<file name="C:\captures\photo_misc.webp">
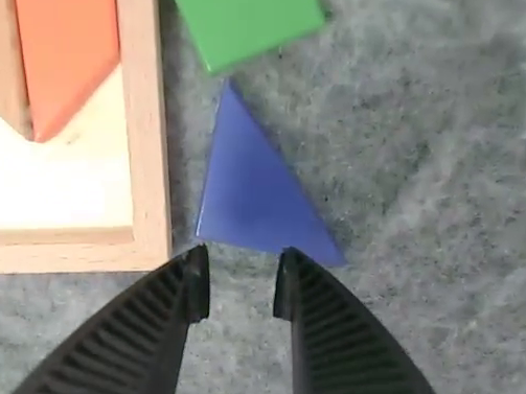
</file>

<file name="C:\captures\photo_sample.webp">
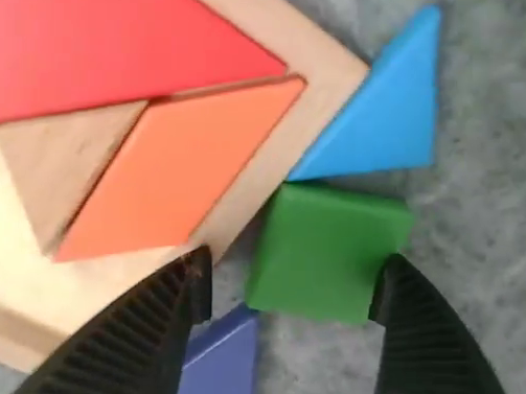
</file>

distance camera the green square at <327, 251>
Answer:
12.4 centimetres
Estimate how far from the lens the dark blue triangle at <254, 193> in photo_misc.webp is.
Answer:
14.4 centimetres
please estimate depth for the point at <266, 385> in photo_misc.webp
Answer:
16.8 centimetres
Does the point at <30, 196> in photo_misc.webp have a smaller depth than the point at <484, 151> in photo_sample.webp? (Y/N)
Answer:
N
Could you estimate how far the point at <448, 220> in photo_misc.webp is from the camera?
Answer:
15.3 centimetres
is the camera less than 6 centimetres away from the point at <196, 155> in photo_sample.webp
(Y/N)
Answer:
N
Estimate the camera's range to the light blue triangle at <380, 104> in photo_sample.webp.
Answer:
10.8 centimetres
